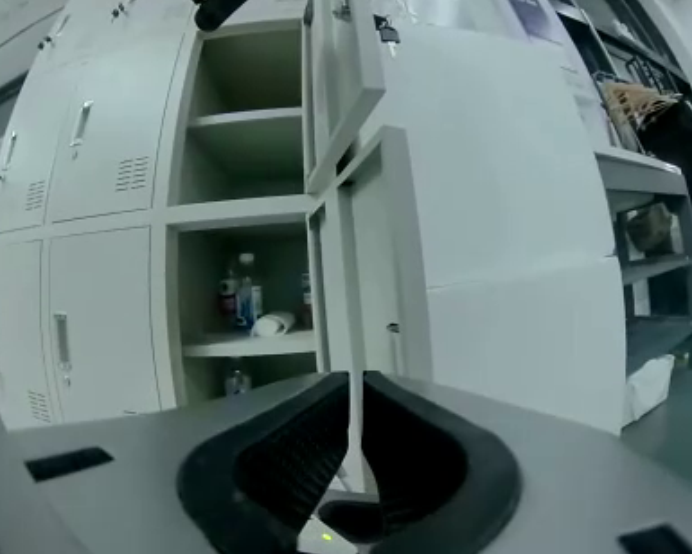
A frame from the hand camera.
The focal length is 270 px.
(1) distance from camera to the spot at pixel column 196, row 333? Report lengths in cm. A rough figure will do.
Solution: That's 51 centimeters.
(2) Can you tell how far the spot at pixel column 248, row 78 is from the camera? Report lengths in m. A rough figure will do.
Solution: About 0.58 meters from the camera.
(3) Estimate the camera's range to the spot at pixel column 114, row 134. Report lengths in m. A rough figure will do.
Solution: 0.40 meters.
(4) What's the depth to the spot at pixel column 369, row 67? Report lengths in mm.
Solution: 186 millimeters.
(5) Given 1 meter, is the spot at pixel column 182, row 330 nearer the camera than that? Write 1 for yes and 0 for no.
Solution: 1
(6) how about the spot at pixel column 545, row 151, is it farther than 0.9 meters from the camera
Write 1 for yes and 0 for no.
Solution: 0
